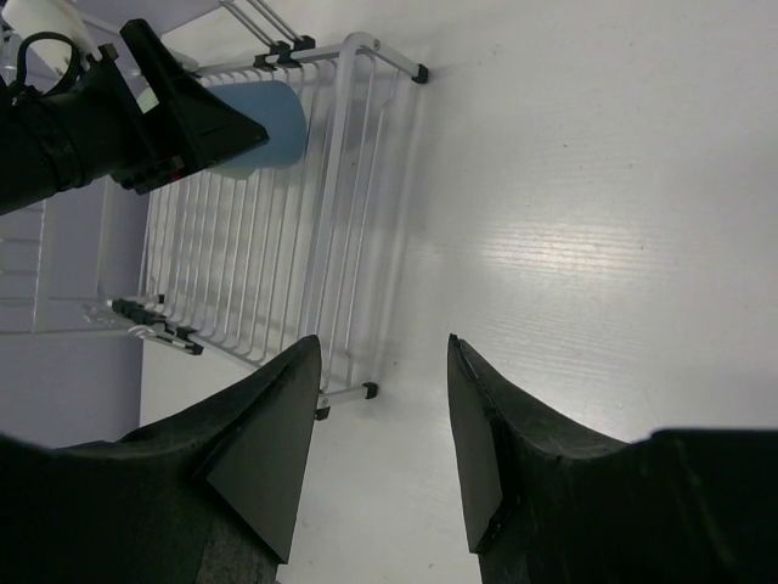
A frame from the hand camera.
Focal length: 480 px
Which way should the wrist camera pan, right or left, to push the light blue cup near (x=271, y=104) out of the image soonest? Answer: Right.
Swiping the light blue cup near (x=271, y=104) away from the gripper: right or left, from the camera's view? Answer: Left.
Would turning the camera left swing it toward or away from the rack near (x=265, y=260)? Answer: Toward.
